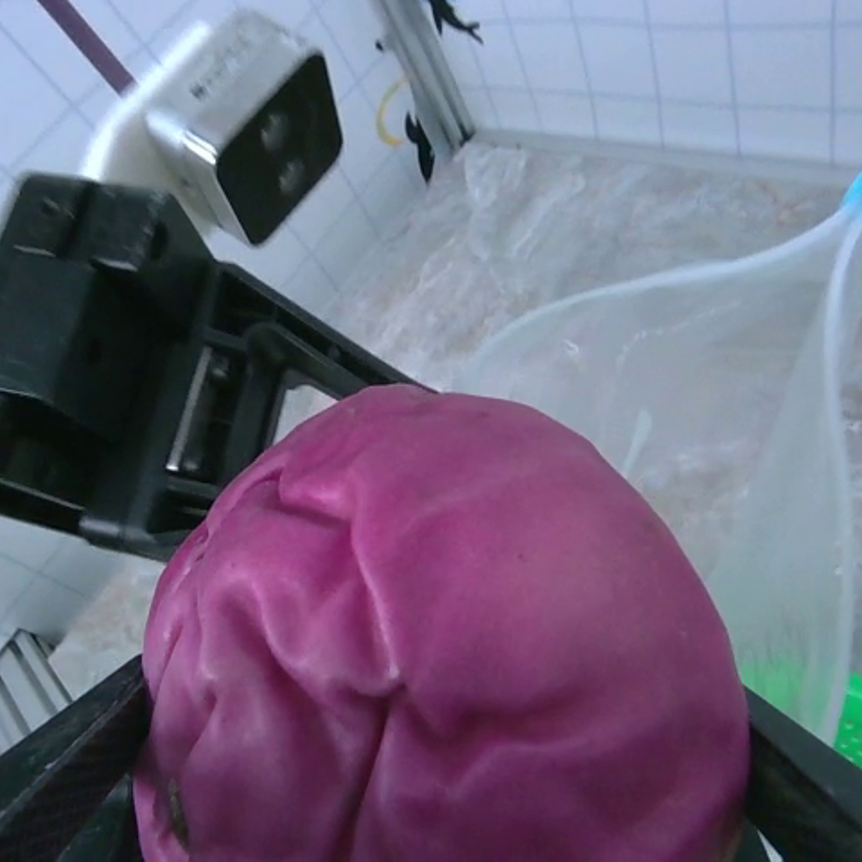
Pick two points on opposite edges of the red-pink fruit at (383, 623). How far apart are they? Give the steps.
True size ≈ 6.4 cm
Edge pixels: (149, 622), (722, 626)
Size in the image = √((722 − 149)² + (626 − 622)²) = 573 px
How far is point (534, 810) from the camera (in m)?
0.062
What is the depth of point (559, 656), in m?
0.065
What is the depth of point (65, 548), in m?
0.703
